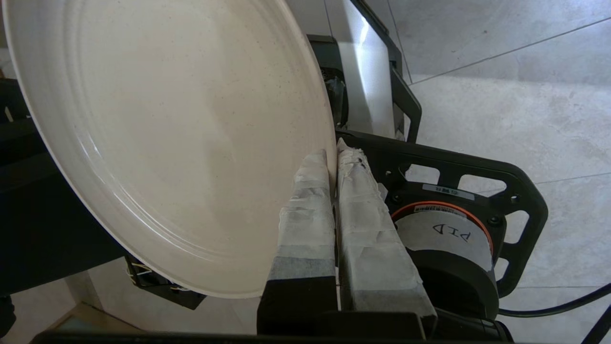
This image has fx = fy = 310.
What's the camera depth reading for the point at <146, 174>? Answer: Maybe 8.3 inches.
Need to know the nearer one: the point at <115, 221> or the point at <593, 95>. Answer: Closer: the point at <115, 221>
Can you tell how far the point at <588, 187> is from the camera? Answer: The camera is 28.5 inches from the point at <588, 187>.
What distance separates the point at <143, 319> from the camera? Answer: Approximately 79.3 inches.
Need the camera-distance difference: the point at <416, 57> minus the point at <146, 189>. Answer: The gap is 20.8 inches.
What's the length of the vector from the point at <143, 319> to the point at <588, 187>? Answer: Approximately 93.3 inches.
Measure how far the point at <115, 221> and the point at <593, 95> are from each other. Answer: Roughly 34.6 inches.
Compute the norm of the vector from the point at <416, 57> to the point at <146, 189>. Answer: Just about 28.0 inches.
